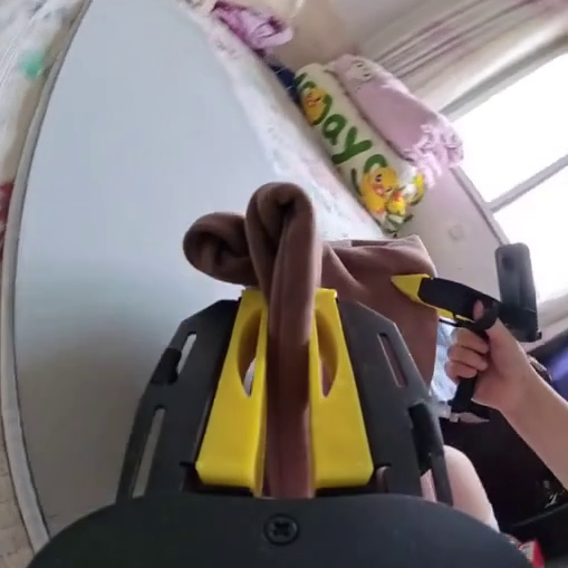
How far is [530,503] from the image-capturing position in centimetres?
77.0

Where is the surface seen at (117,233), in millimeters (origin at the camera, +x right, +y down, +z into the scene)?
(-139, -42, 239)

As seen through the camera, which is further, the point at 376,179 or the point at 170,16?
the point at 376,179

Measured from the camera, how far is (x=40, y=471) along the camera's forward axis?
0.113 m

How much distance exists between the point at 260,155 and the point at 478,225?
5.130 ft

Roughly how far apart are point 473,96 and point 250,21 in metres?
1.597

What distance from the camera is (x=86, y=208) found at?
0.733 ft

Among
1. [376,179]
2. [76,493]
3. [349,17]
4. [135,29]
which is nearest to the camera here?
[76,493]

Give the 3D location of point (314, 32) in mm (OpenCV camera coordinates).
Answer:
(211, -1807, 1826)

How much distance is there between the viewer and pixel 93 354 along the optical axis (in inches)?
6.86

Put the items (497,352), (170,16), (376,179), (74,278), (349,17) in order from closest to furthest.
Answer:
(74,278)
(497,352)
(170,16)
(376,179)
(349,17)

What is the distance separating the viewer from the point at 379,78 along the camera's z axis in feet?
4.394

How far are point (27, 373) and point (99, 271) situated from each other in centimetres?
9.4

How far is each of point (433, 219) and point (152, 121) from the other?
179.0 centimetres

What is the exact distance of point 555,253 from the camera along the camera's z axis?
1471 mm

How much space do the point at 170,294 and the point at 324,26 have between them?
2480 millimetres

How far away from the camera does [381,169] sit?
1319mm

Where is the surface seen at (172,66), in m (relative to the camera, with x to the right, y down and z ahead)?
(-0.227, -0.438, 0.520)

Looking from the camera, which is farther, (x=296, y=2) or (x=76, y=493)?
(x=296, y=2)

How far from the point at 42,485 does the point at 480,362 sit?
15.03 inches

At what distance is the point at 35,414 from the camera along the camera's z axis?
0.419 ft

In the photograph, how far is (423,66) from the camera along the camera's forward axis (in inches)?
66.77

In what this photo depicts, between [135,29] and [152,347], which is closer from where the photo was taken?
[152,347]
